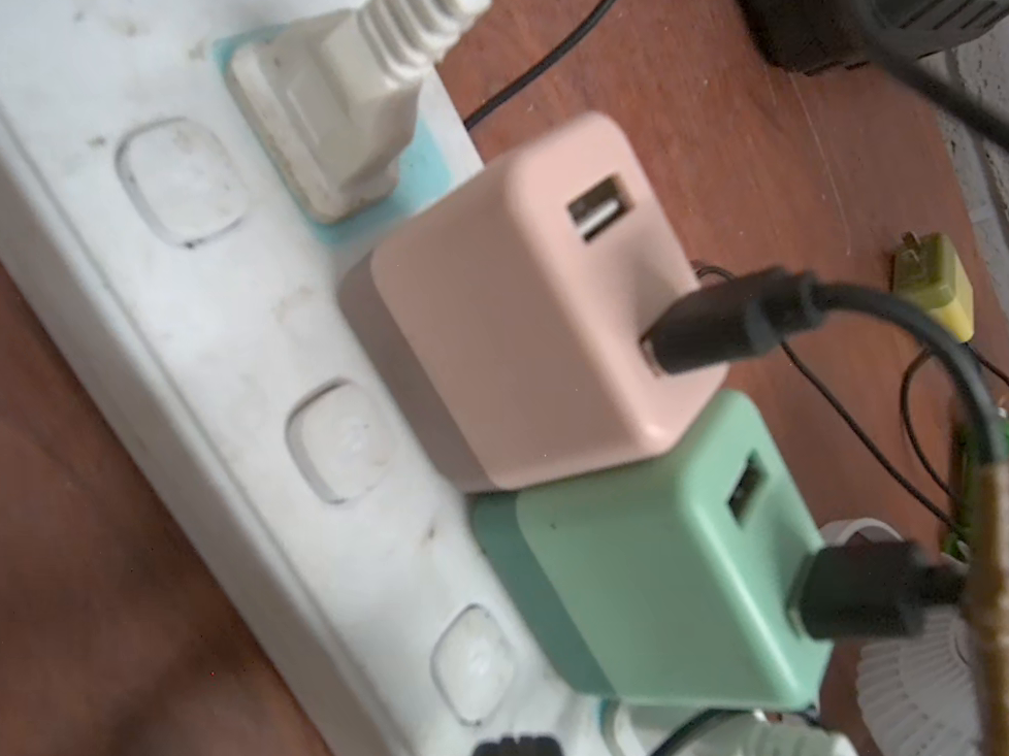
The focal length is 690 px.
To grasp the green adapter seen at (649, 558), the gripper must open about 4.6 cm.
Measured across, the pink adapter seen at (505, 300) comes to 4.9 cm.
